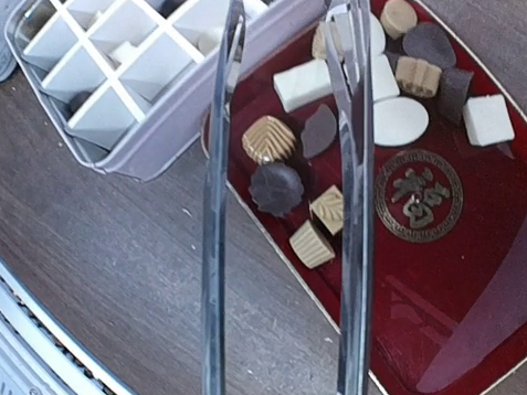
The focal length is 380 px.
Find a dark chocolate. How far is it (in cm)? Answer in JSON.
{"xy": [276, 189], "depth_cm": 20.6}
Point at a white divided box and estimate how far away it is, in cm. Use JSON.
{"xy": [95, 44], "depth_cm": 19.9}
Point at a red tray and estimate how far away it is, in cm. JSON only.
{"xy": [468, 301], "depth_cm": 20.6}
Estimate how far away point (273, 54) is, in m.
0.21
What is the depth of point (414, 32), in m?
0.19
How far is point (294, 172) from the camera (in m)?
0.20
